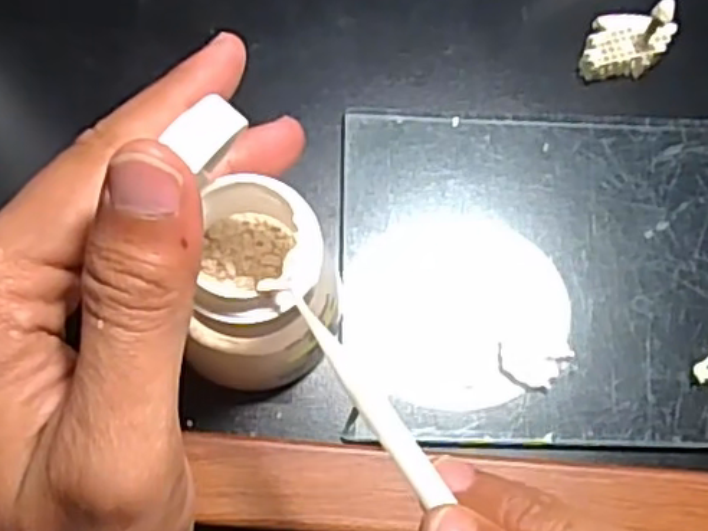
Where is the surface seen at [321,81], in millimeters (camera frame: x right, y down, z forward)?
(-10, -58, 273)

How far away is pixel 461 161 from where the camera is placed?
0.880 feet

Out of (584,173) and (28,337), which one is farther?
(584,173)

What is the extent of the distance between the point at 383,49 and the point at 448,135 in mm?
37

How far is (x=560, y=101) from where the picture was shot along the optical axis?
0.908ft

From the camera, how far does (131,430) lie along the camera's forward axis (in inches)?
6.24

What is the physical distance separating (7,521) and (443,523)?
8.2 cm

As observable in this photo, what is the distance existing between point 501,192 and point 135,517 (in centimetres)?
15.3

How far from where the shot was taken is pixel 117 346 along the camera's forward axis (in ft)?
0.525

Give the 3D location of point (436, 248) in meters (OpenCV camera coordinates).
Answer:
(0.024, -0.005, 0.259)

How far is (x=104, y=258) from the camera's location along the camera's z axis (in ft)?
0.529

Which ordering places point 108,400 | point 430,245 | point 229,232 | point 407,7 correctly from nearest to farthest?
point 108,400 < point 229,232 < point 430,245 < point 407,7

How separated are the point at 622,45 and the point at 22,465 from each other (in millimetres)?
214

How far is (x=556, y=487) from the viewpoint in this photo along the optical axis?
238 millimetres

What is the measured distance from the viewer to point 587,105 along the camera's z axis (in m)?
0.277

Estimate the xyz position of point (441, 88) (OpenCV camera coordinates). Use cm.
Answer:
(2.7, -5.6, 27.6)

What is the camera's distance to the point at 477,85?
27.8 cm

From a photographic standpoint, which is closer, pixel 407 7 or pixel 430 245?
pixel 430 245

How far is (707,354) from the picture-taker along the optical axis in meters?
0.251

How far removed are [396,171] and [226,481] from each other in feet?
0.343

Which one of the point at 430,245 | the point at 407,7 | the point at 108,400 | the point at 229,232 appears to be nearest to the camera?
the point at 108,400

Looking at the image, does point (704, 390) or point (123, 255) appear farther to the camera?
point (704, 390)
